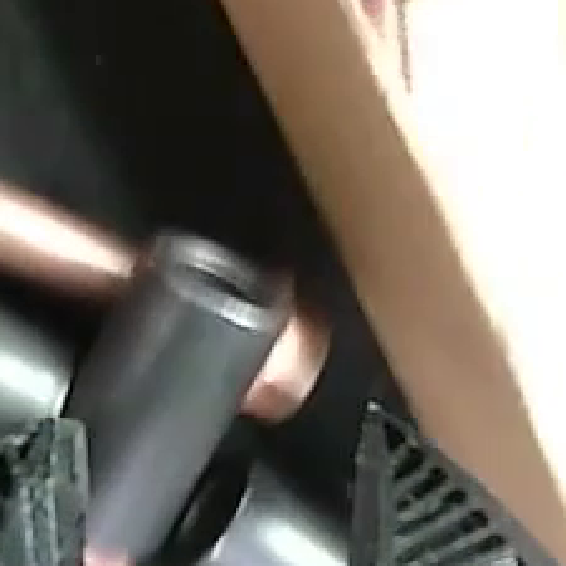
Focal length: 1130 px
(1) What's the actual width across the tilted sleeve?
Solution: roughly 0.7 inches
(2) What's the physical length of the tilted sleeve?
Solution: roughly 1.3 inches
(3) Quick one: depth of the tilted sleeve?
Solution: roughly 4.6 inches
